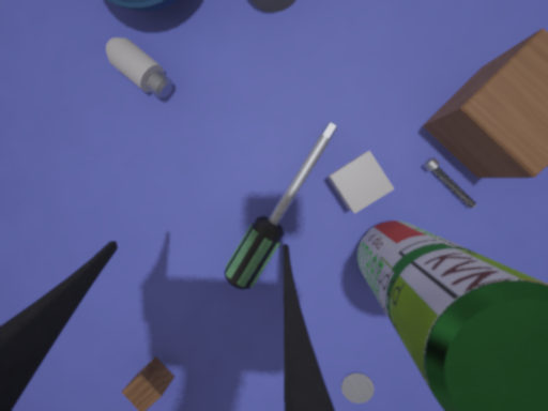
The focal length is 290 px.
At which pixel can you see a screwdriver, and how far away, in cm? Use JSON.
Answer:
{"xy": [268, 229], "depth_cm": 20.1}

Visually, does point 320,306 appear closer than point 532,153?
No

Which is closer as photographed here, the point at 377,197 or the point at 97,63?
the point at 377,197

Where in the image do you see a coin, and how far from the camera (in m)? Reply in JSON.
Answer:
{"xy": [358, 387], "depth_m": 0.228}

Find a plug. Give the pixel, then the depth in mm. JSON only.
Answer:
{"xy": [138, 66], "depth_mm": 203}

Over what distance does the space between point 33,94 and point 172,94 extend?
0.122 metres

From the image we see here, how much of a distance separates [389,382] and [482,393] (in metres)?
0.165

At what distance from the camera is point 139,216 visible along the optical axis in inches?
9.38

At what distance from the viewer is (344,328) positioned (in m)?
0.227

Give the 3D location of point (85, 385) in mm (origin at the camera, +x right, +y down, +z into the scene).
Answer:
(-171, 163, 259)

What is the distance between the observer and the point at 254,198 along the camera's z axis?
22.6 centimetres

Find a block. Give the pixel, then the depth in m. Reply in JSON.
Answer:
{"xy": [148, 384], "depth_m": 0.224}

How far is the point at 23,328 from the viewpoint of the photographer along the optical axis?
93 mm

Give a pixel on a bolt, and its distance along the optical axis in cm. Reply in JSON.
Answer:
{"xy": [448, 182], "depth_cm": 20.1}

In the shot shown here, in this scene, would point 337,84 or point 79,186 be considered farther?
point 79,186

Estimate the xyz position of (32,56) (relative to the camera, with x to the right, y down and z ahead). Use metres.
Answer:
(-0.199, -0.123, 0.236)

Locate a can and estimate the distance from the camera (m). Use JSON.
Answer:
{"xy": [461, 318], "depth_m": 0.086}

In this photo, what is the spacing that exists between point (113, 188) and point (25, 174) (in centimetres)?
8.2

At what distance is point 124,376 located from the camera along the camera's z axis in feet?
0.832

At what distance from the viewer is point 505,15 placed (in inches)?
7.64

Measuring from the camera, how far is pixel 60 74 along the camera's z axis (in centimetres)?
23.5

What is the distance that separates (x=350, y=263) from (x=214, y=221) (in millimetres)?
112

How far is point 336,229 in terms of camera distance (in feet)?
0.723
